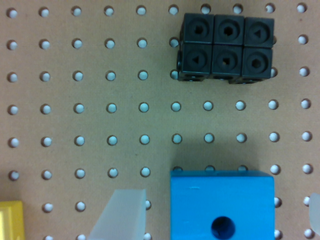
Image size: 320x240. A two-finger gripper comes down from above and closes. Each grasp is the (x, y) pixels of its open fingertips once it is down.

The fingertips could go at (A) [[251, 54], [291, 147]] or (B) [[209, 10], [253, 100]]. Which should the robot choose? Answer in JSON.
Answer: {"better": "B", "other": "finger_hits_object"}

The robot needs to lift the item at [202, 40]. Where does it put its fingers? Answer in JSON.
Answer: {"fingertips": [[214, 97], [220, 13]]}

